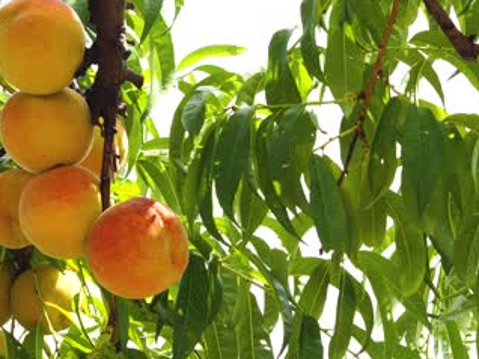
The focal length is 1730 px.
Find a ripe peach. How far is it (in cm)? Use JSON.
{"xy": [137, 248], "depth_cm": 121.1}
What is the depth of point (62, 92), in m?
1.28
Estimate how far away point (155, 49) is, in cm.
139.4
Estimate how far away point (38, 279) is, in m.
1.43
